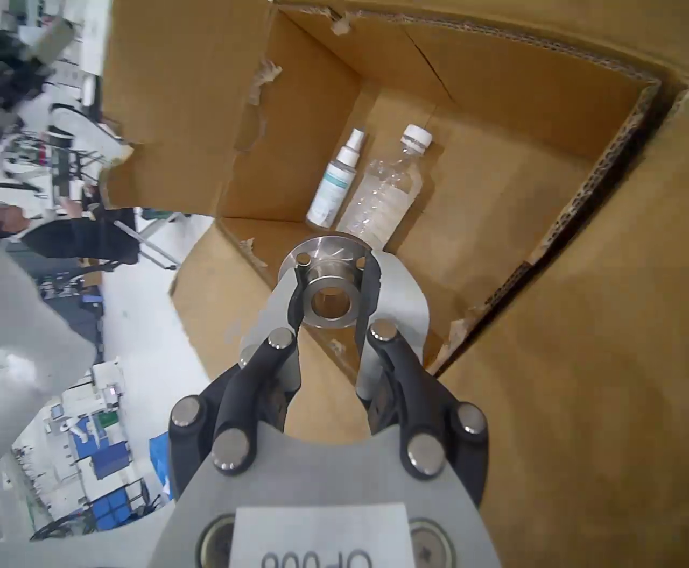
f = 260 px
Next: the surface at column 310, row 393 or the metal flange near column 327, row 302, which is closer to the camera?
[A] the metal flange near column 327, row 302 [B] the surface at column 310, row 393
[A]
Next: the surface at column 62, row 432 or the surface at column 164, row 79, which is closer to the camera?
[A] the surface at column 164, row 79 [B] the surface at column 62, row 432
[A]
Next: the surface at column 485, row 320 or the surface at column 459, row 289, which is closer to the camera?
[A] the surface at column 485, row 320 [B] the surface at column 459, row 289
[A]
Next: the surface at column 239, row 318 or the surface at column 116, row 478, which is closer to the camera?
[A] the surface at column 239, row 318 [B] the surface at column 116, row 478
[A]
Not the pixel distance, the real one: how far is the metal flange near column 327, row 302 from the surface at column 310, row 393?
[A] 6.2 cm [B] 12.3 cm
[B]
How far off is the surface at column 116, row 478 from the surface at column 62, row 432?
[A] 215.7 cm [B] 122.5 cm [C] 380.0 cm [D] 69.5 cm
[B]
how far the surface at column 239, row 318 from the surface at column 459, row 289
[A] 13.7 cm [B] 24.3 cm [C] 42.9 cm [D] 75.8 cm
[B]
